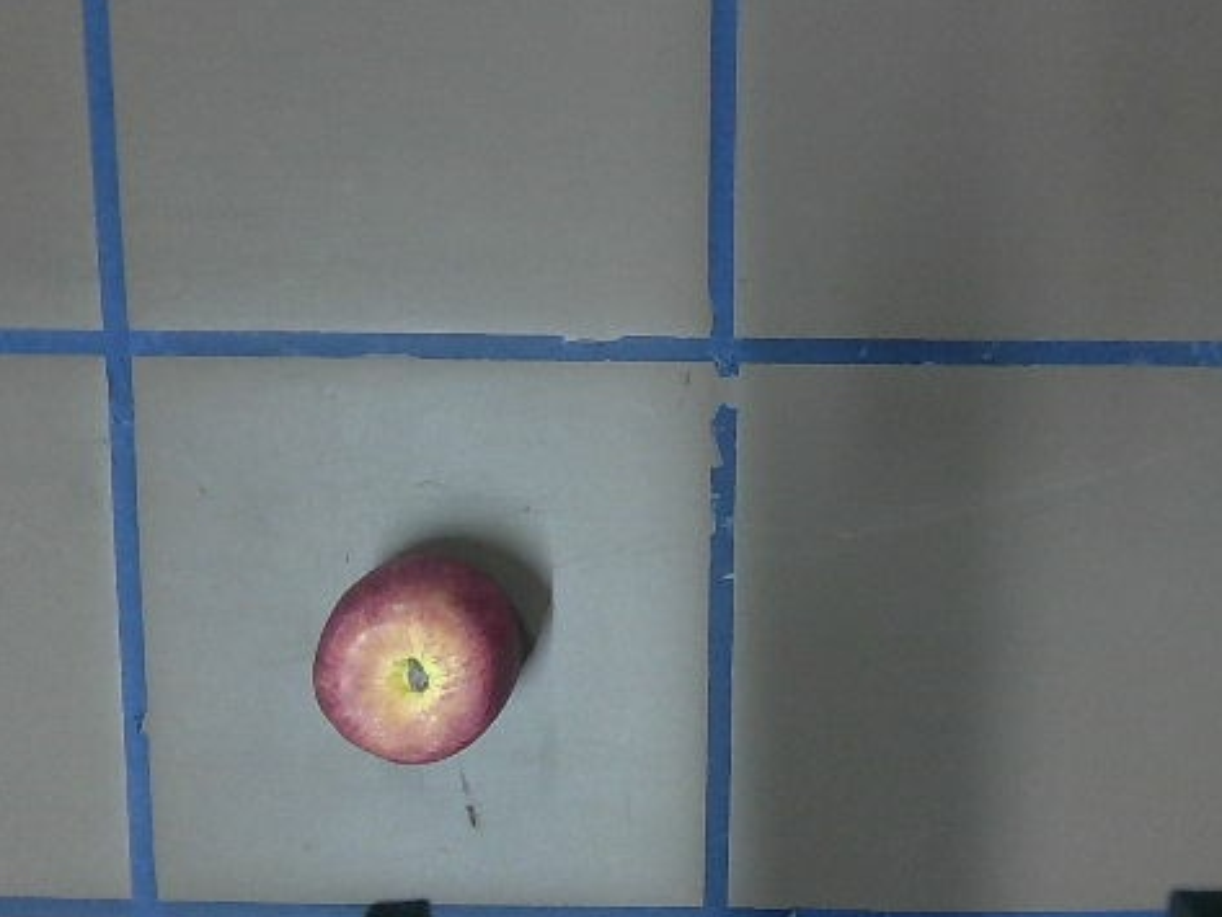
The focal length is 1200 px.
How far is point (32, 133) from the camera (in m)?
0.458
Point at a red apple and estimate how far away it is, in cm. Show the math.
Location: (419, 641)
Opposite edges: (371, 753), (465, 563)
Apparent size = √((465 - 371)² + (753 - 563)²) = 212 px
Physical size ≈ 7.6 cm
Depth = focal length × physical size / apparent size = 1200 × 7.6 / 212 = 43.0 cm
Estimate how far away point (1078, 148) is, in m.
0.457
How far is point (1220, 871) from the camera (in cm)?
49.9
